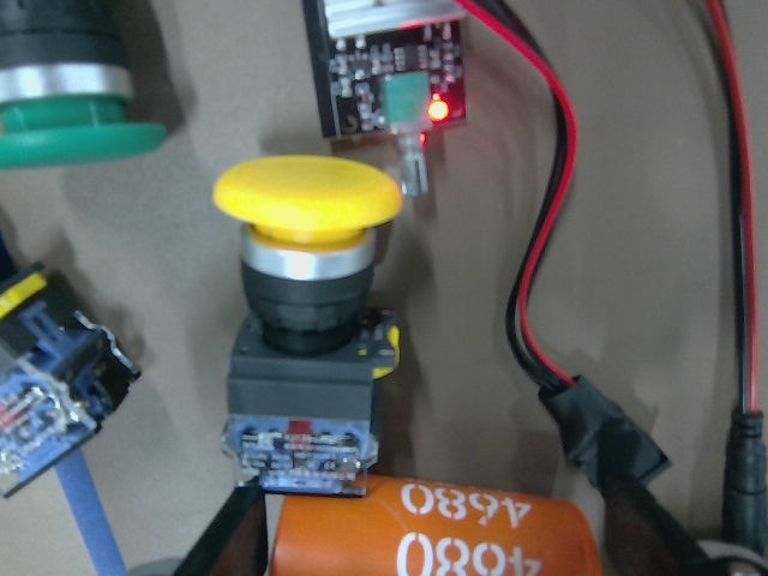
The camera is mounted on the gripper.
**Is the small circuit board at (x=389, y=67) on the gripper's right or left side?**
left

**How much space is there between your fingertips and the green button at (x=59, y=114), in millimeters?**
around 130 mm

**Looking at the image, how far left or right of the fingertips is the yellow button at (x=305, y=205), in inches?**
left 1.1 in

